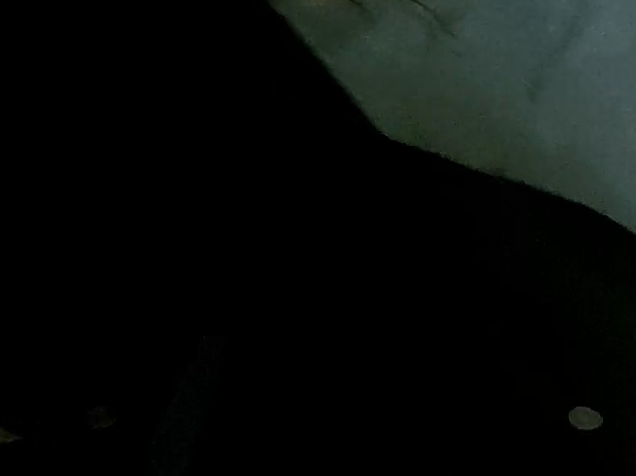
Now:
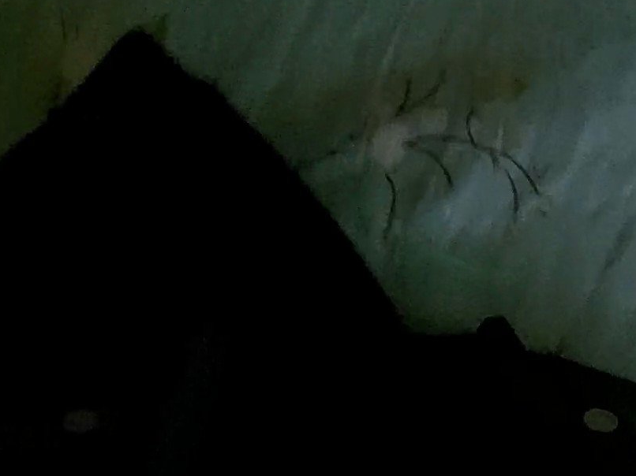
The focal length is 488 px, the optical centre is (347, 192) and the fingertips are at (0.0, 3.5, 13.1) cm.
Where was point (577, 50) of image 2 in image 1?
out of view
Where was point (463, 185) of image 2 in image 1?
[383, 24]
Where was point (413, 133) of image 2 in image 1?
out of view
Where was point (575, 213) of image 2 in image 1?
[489, 56]
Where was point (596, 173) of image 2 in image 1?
[503, 25]
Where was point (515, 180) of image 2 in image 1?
[429, 23]
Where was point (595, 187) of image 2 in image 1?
[504, 37]
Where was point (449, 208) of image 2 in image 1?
[373, 39]
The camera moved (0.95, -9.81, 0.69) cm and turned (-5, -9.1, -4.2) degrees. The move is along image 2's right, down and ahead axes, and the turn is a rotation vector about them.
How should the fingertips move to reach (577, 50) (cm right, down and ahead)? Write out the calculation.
Match in image 1: out of view, so can't triangulate
Depth by eye ≈ 21.9 cm
Right of the camera ≈ 11.6 cm
Down from the camera ≈ -7.1 cm
From the fingertips = (right, down, depth) - fingertips = (11.6, -7.1, 21.9) - (0.0, 3.5, 13.1) = (11.6, -10.6, 8.8) cm
Between the fingers? no
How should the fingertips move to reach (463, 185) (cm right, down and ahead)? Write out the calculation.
Match in image 1: (383, 24)
Lens distortion: small
With the camera's turn undone = (383, 24) rotated by (5, 9.1, 4.2) degrees = (480, -24)
Disparity in y = -24 - 185 = -209 px
Pixels from centre = -24 - 192 = -216 px
Depth = (focal length · move down - pixels from centre · move ahead) / disparity = (488 · (-9.81) - (-216) · 0.69) / (-209) = (-4787.28 - (-149.04)) / (-209) = -4638.24 / (-209) = 22.2 cm
Right of the camera = (x - centre x) · depth / focal length = (463 - 347) · 22.2 / 488 = 5.3 cm
Down from the camera = (y - centre y) · depth / focal length = (185 - 192) · 22.2 / 488 = -0.3 cm
From the fingertips = (right, down, depth) - fingertips = (5.3, -0.3, 22.2) - (0.0, 3.5, 13.1) = (5.3, -3.8, 9.1) cm
Between the fingers? no
